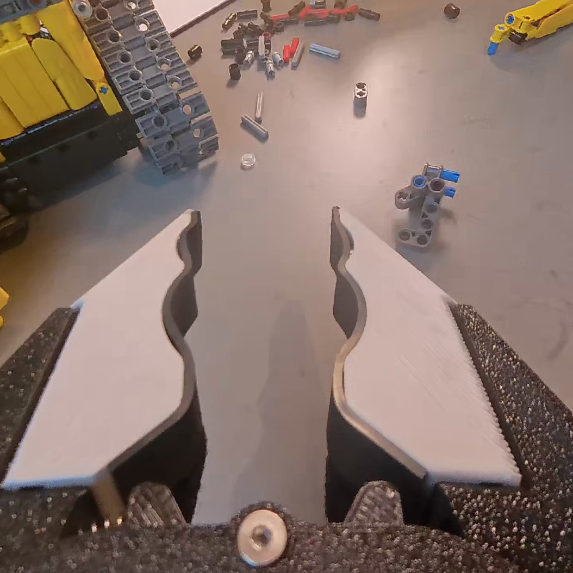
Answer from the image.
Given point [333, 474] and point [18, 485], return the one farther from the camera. point [333, 474]
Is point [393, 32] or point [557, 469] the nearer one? point [557, 469]
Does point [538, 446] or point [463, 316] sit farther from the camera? point [463, 316]
